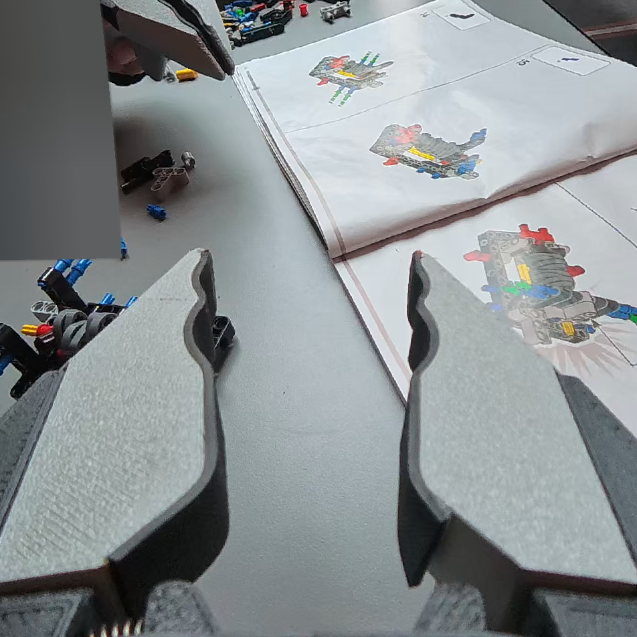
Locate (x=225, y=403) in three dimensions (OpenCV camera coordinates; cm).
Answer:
(-3.8, 3.4, 21.7)

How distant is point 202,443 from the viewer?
0.259 feet

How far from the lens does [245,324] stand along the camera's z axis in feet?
0.800

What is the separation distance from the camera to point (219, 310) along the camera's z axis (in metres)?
0.253

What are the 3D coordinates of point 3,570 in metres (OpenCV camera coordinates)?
(-0.036, 0.029, 0.062)

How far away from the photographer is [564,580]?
63 mm

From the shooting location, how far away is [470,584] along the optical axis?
0.069m

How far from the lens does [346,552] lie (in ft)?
0.558

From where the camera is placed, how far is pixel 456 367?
0.310 feet

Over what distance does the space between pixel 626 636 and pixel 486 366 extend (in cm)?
4.5

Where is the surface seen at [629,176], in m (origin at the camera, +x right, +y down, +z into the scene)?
(0.145, -0.067, 0.251)

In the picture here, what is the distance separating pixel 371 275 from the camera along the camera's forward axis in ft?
0.797

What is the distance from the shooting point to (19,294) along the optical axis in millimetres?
293
